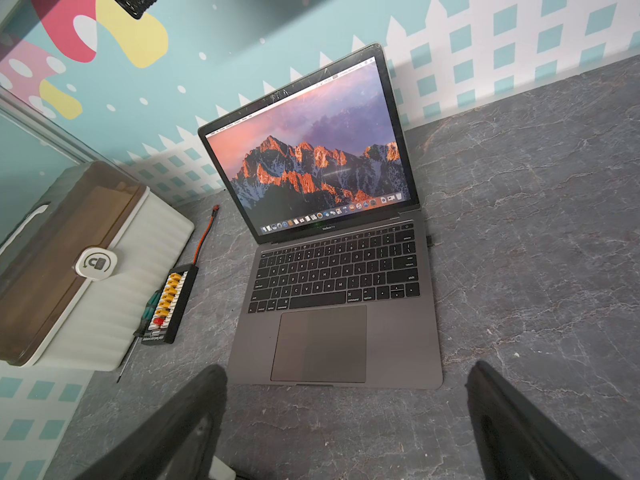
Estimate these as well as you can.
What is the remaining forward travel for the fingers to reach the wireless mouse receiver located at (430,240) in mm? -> 260 mm from the fingertips.
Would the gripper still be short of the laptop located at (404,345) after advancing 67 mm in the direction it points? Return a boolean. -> True
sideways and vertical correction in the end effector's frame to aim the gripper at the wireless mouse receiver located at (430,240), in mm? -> In the end effector's frame, pointing the fingers straight at the wireless mouse receiver located at (430,240) calls for a shift of 112 mm right and 83 mm down.
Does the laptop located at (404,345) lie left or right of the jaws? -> Right, judging by the image.
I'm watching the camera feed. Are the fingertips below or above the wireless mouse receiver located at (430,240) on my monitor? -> The fingertips appear below the wireless mouse receiver located at (430,240) in the shot.
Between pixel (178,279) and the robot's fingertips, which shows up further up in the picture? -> Pixel (178,279) is further up in the picture.
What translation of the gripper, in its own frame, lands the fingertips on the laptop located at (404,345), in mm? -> The TCP reaches the laptop located at (404,345) after a tool-frame translation of 66 mm right, 158 mm down and 160 mm forward.
